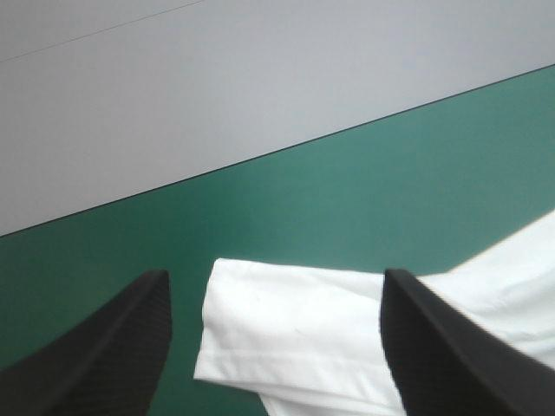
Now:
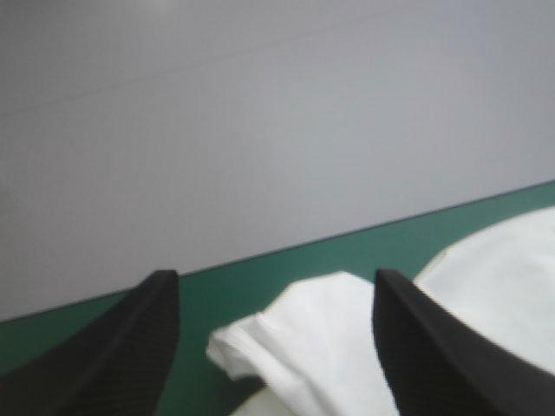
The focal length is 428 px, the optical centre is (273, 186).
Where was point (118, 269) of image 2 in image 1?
[44, 201]
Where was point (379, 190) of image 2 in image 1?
[288, 118]
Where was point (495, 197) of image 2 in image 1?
[387, 118]
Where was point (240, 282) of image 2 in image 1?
[159, 204]
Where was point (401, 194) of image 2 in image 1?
[308, 121]
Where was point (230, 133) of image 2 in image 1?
[153, 73]
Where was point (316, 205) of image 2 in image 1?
[232, 135]
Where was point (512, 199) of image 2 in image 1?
[401, 119]
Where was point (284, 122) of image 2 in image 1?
[205, 61]
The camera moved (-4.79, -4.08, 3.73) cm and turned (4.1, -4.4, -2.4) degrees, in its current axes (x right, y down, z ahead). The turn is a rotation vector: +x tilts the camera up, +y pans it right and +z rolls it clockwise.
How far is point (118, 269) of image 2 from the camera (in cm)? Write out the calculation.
Same point in image 1: (44, 201)
Lens distortion: small
Corrected for the turn = (44, 201) rotated by (-4.1, 4.4, 2.4) degrees = (83, 222)
Shift in y = 222 − 269 = -47 px
Pixels from centre = 222 − 186 = 36 px
Depth = (focal length × move down − pixels from centre × move ahead) / shift = (428 × (-4.08) − 36 × 3.73) / (-47) = (-1746.24 − 134.28) / (-47) = -1880.52 / (-47) = 40.0 cm
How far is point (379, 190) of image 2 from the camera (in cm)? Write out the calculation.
Same point in image 1: (288, 118)
Lens distortion: small
Corrected for the turn = (288, 118) rotated by (-4.1, 4.4, 2.4) degrees = (323, 150)
Shift in x = 323 − 379 = -56 px
Pixels from centre = 323 − 273 = 50 px
Depth = (focal length × move right − pixels from centre × move ahead) / shift = (428 × (-4.79) − 50 × 3.73) / (-56) = (-2050.12 − 186.5) / (-56) = -2236.62 / (-56) = 39.9 cm
